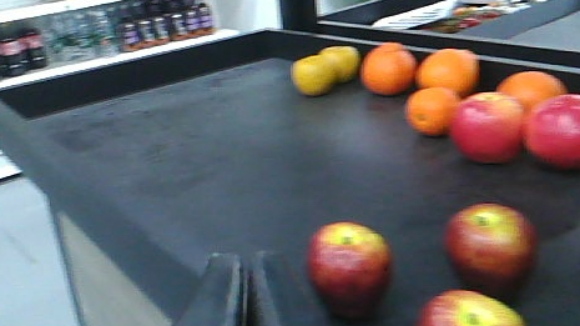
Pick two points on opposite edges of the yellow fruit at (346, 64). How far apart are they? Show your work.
Real span ≈ 7.7 cm
Edges: (335, 46), (355, 77)
Span in the image = √((355 − 335)² + (77 − 46)²) = 37 px
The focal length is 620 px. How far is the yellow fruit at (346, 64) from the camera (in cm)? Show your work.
Depth = focal length × real span ÷ span in the image = 620 × 7.7 ÷ 37 = 129.0 cm
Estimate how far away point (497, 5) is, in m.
1.648
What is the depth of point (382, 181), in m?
0.825
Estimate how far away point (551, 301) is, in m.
0.556
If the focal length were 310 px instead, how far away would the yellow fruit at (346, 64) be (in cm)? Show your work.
Depth = focal length × real span ÷ span in the image = 310 × 7.7 ÷ 37 = 64.5 cm
